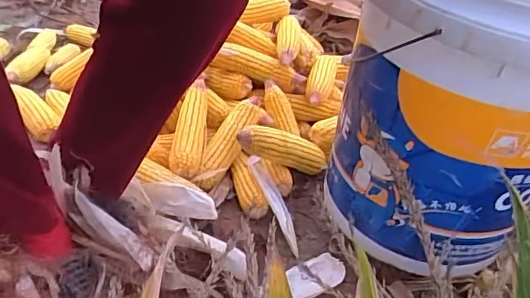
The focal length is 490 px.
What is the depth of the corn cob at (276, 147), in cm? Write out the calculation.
Edges: (237, 135), (326, 166)
True size ≈ 16.3 cm
Size in the image = sqrt((326 - 237)^2 + (166 - 135)^2) = 94 px
Depth = focal length * true size / size in the image = 490 * 16.3 / 94 = 85.0 cm
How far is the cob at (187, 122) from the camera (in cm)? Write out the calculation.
Edges: (203, 79), (180, 176)
True size ≈ 17.0 cm
Size in the image = sqrt((203 - 180)^2 + (176 - 79)^2) = 100 px
Depth = focal length * true size / size in the image = 490 * 17.0 / 100 = 83.3 cm
